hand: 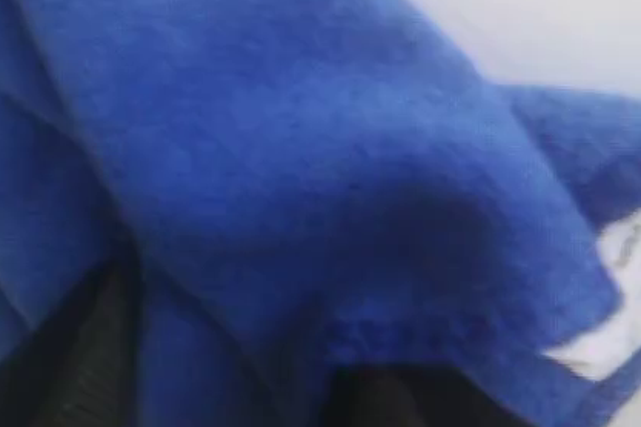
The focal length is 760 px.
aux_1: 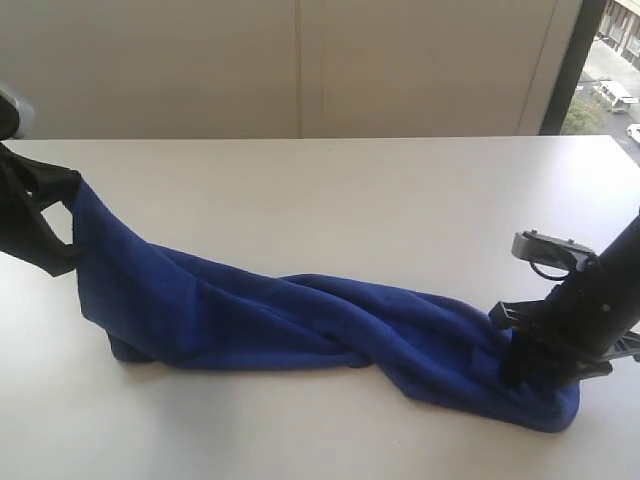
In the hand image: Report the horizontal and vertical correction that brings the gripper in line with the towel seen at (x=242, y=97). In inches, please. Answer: right: 0.1 inches, up: 1.5 inches
